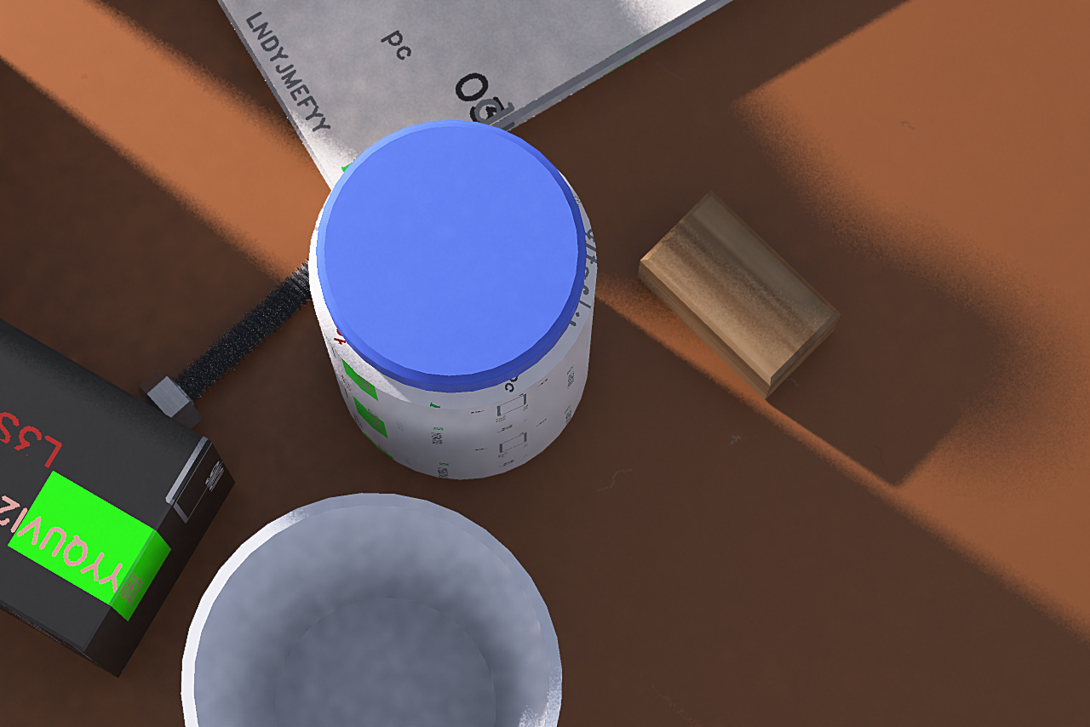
* **the block at (737, 294) camera distance (centimetres):** 102
* **the jar at (456, 297) depth (from camera) (centimetres):** 89
* **camera-to-pixel (885, 599) distance (centimetres):** 103
* **straight-line distance the jar at (456, 297) to the bolt at (226, 352) (centimetres):** 15
* **the block at (737, 294) distance from pixel (190, 266) (centimetres):** 15
